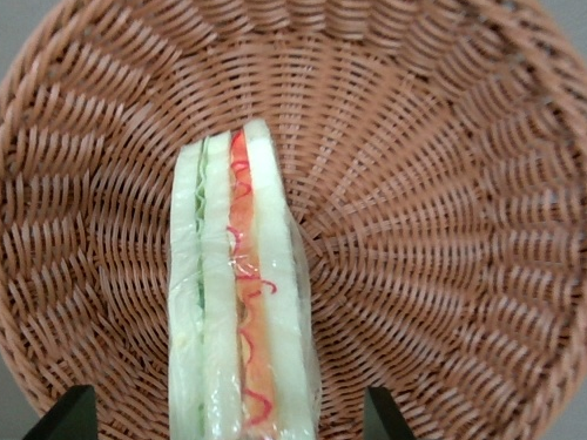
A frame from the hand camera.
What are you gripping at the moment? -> Nothing; the jaws are open.
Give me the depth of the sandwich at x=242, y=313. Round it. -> 16 centimeters
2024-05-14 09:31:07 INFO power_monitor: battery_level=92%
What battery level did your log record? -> The log recorded a battery level of 92%.
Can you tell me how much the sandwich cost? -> I can't tell the sandwich's price from this photo.
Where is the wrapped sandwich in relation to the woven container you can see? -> The wrapped sandwich is lying in the woven basket.
